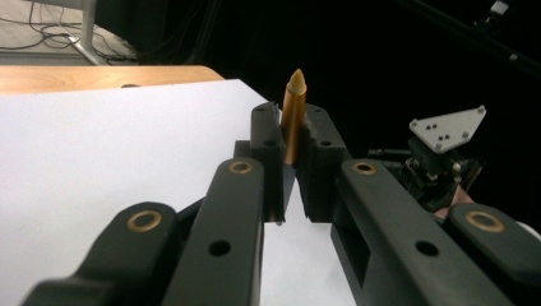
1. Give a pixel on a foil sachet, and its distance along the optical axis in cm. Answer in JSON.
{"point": null, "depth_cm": null}
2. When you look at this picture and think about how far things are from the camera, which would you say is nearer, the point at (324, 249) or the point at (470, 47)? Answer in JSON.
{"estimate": "point at (324, 249)"}
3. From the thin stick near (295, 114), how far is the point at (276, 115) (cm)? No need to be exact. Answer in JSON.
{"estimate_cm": 1}
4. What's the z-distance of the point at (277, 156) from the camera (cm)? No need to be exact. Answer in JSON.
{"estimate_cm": 8}
